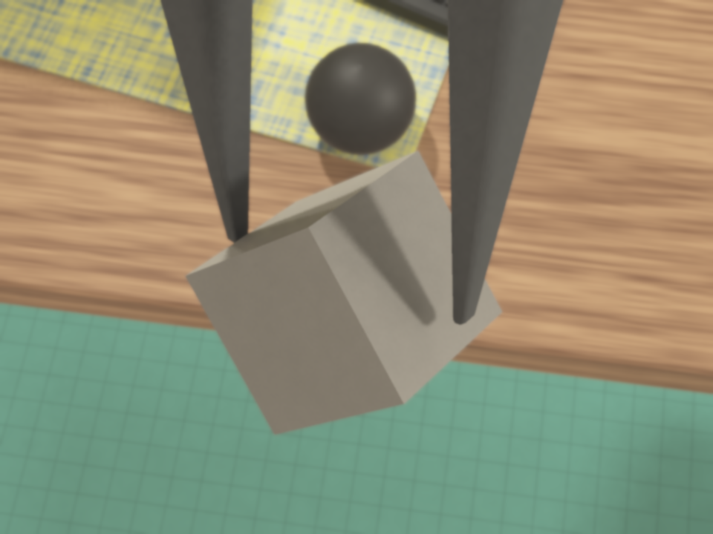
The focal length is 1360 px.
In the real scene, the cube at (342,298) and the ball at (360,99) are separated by 0.3 m, point to point.
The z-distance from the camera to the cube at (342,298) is 0.3 m.
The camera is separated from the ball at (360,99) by 0.7 m.
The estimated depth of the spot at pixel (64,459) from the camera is 1.4 m.
